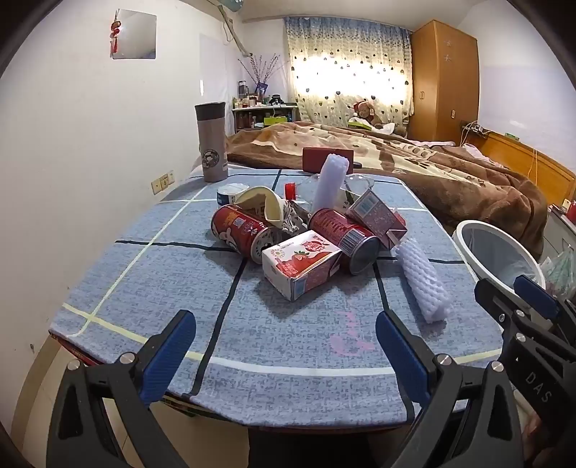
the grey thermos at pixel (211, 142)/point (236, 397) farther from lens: The grey thermos at pixel (211, 142).
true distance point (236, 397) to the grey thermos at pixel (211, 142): 49.9 cm.
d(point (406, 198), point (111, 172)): 130.5 cm.
